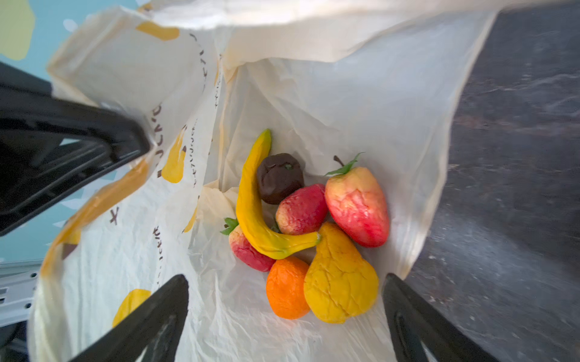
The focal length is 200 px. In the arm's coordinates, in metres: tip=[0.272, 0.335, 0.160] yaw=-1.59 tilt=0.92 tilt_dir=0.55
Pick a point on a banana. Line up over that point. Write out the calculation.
Banana: pixel (251, 213)
Going straight down, the gripper lands at: (358, 265)
Error right in the image: about -0.116 m
Error up in the image: about 0.048 m
Image right, in the arm's axes = (cos(yaw), sin(yaw)) = (cos(-1.59), sin(-1.59)) = (-0.019, -1.000)
Image up, in the arm's axes = (-sin(yaw), cos(yaw)) = (1.000, -0.019)
Move = error right * image right + error up * image up = -0.116 * (-0.019, -1.000) + 0.048 * (1.000, -0.019) = (0.050, 0.115) m
Goal = tip + move = (0.272, 0.335) + (0.050, 0.115) = (0.322, 0.450) m
Length of the move = sqrt(0.050^2 + 0.115^2) = 0.125 m
Lined up before moving (within 0.02 m)? 0.125 >= 0.02, so no
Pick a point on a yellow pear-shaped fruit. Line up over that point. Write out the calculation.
Yellow pear-shaped fruit: pixel (341, 279)
Going straight down, the gripper lands at: (358, 265)
Error right in the image: about -0.012 m
Error up in the image: about -0.010 m
Image right, in the arm's axes = (cos(yaw), sin(yaw)) = (cos(-1.59), sin(-1.59)) = (-0.019, -1.000)
Image up, in the arm's axes = (-sin(yaw), cos(yaw)) = (1.000, -0.019)
Move = error right * image right + error up * image up = -0.012 * (-0.019, -1.000) + (-0.010) * (1.000, -0.019) = (-0.010, 0.012) m
Goal = tip + move = (0.272, 0.335) + (-0.010, 0.012) = (0.262, 0.347) m
Length of the move = sqrt((-0.010)^2 + 0.012^2) = 0.016 m
Lined up before moving (within 0.02 m)? 0.016 < 0.02, so yes
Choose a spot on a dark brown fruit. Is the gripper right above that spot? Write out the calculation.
Dark brown fruit: pixel (279, 176)
Going straight down, the gripper lands at: (358, 265)
Error right in the image: about -0.082 m
Error up in the image: about 0.087 m
Image right, in the arm's axes = (cos(yaw), sin(yaw)) = (cos(-1.59), sin(-1.59)) = (-0.019, -1.000)
Image up, in the arm's axes = (-sin(yaw), cos(yaw)) = (1.000, -0.019)
Move = error right * image right + error up * image up = -0.082 * (-0.019, -1.000) + 0.087 * (1.000, -0.019) = (0.089, 0.080) m
Goal = tip + move = (0.272, 0.335) + (0.089, 0.080) = (0.361, 0.415) m
Length of the move = sqrt(0.089^2 + 0.080^2) = 0.120 m
Lined up (within 0.02 m)? 0.120 >= 0.02, so no
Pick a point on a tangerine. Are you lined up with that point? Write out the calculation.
Tangerine: pixel (286, 288)
Going straight down, the gripper lands at: (358, 265)
Error right in the image: about -0.079 m
Error up in the image: about -0.028 m
Image right, in the arm's axes = (cos(yaw), sin(yaw)) = (cos(-1.59), sin(-1.59)) = (-0.019, -1.000)
Image up, in the arm's axes = (-sin(yaw), cos(yaw)) = (1.000, -0.019)
Move = error right * image right + error up * image up = -0.079 * (-0.019, -1.000) + (-0.028) * (1.000, -0.019) = (-0.026, 0.080) m
Goal = tip + move = (0.272, 0.335) + (-0.026, 0.080) = (0.246, 0.415) m
Length of the move = sqrt((-0.026)^2 + 0.080^2) = 0.084 m
Lined up (within 0.02 m)? 0.084 >= 0.02, so no
